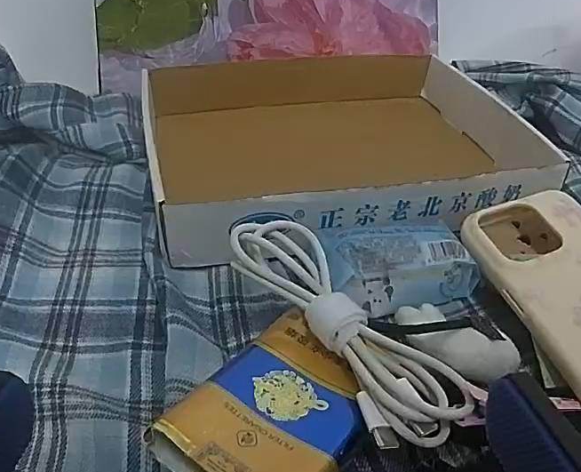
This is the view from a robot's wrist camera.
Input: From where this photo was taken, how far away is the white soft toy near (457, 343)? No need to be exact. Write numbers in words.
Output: Eighteen centimetres
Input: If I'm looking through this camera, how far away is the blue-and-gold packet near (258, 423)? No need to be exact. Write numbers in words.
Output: Seventeen centimetres
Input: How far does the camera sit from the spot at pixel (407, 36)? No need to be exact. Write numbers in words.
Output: Forty-five centimetres
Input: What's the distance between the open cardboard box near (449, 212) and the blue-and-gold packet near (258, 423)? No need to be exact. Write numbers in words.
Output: Seventeen centimetres
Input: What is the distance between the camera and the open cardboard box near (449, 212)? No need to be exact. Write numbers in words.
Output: Twenty-nine centimetres
